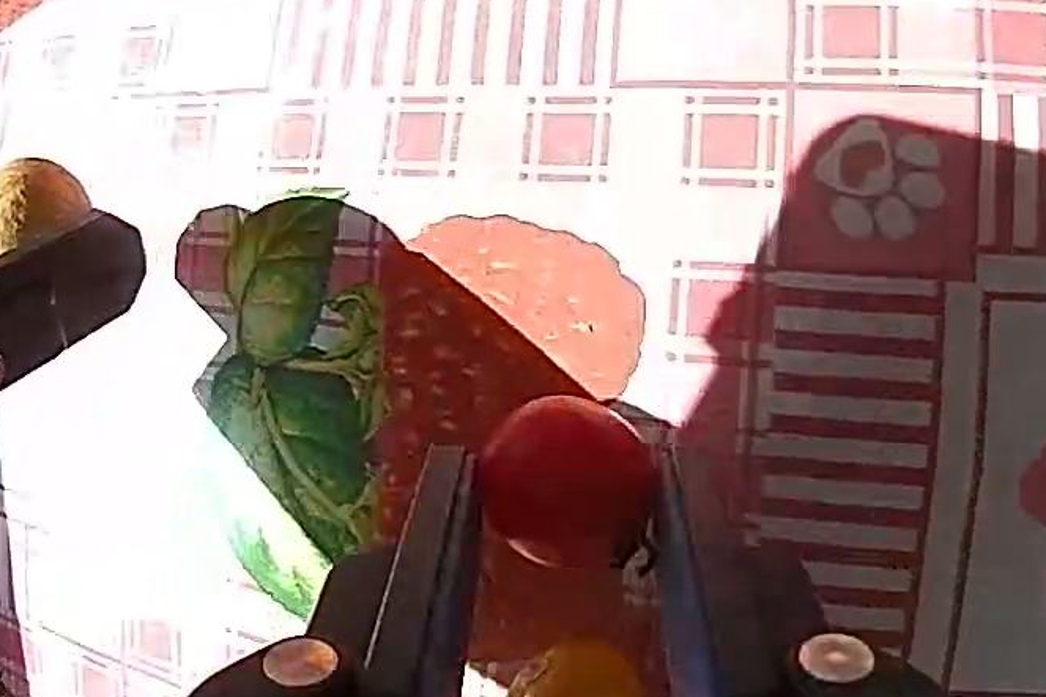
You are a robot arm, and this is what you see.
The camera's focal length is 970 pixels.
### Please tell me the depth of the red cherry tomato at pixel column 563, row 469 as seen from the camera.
0.116 m

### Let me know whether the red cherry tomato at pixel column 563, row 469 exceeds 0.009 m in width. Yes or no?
Yes

